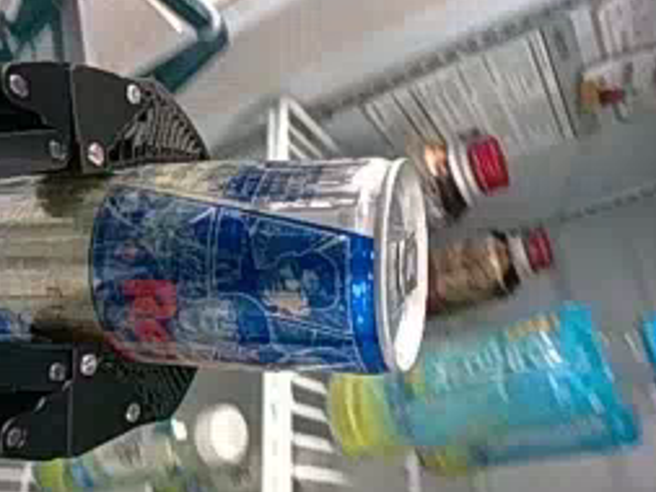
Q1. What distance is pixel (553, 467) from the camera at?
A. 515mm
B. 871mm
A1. A

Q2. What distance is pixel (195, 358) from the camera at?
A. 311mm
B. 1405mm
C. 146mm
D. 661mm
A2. C

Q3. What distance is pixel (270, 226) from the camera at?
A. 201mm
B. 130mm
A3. B

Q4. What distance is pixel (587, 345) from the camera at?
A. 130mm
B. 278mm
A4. B

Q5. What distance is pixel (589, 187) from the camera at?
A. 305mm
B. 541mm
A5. B

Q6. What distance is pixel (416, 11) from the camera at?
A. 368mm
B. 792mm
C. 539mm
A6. A

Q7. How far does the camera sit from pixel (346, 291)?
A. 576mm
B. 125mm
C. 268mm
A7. B

